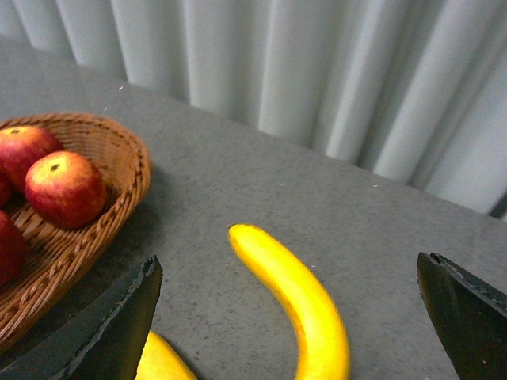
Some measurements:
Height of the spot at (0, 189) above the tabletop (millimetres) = 31
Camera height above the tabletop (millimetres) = 275
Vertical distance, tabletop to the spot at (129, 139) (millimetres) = 60
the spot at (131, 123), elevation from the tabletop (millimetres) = 0
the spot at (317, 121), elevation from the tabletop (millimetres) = 31
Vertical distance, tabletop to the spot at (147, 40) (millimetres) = 96
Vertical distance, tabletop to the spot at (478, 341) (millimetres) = 201
